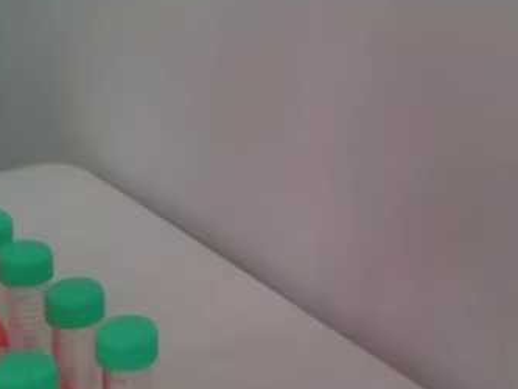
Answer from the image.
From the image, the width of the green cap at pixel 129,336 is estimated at 0.026 m.
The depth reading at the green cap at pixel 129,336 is 0.419 m.
